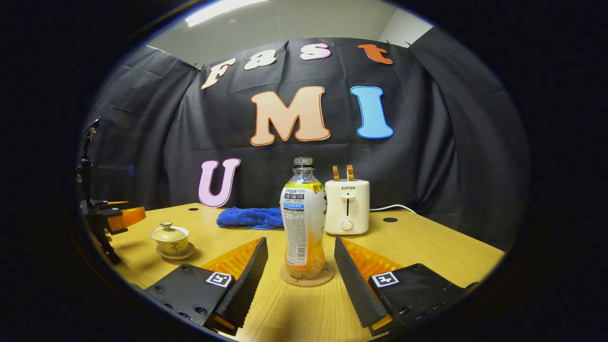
Looking through the camera, the spot at (385, 193) is about 0.754 m away.
Looking through the camera, the spot at (418, 118) is about 0.706 m away.
Seen from the camera, the spot at (281, 182) lies at a depth of 0.832 m.
The spot at (211, 247) and the spot at (261, 166) differ in depth, and the closer of them is the spot at (211, 247).
The Euclidean distance from the spot at (262, 171) to the spot at (385, 193) measures 0.701 m.
